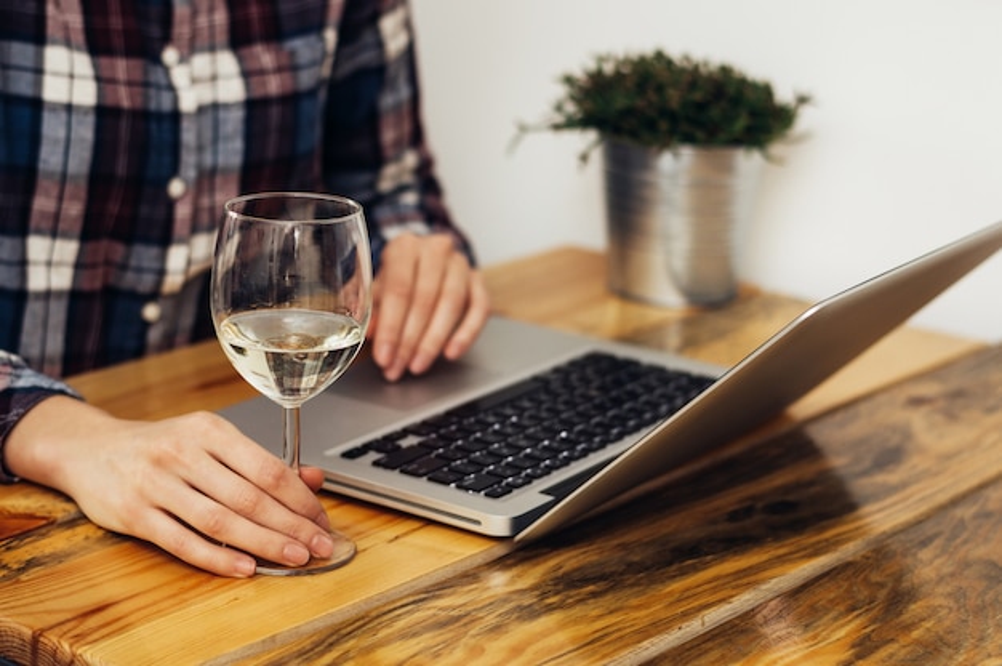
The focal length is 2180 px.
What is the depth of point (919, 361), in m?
1.530
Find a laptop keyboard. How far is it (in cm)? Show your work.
Position in the image: (537, 423)
Endpoints: (341, 455), (709, 378)
Apparent size = sqrt((709 - 341)^2 + (455 - 378)^2) = 376 px
Actual size: about 22.7 cm
Distance from the camera = focal length * actual size / apparent size = 2180 * 22.7 / 376 = 131.6 cm
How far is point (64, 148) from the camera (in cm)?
150.6
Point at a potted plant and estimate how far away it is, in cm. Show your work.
Position in the image: (673, 165)
Endpoints: (660, 50), (692, 303)
Apparent size = sqrt((692 - 660)^2 + (303 - 50)^2) = 255 px
Actual size: about 18.9 cm
Distance from the camera = focal length * actual size / apparent size = 2180 * 18.9 / 255 = 161.6 cm
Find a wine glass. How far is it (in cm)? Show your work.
Position in the image: (292, 308)
Endpoints: (288, 192), (301, 573)
Apparent size = sqrt((301 - 288)^2 + (573 - 192)^2) = 381 px
Actual size: about 19.9 cm
Distance from the camera = focal length * actual size / apparent size = 2180 * 19.9 / 381 = 113.9 cm
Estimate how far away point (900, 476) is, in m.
1.310
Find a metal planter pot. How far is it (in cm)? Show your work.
Position in the image: (677, 221)
Endpoints: (663, 304), (689, 148)
Apparent size = sqrt((689 - 663)^2 + (304 - 148)^2) = 158 px
Actual size: about 11.9 cm
Distance from the camera = focal length * actual size / apparent size = 2180 * 11.9 / 158 = 164.2 cm
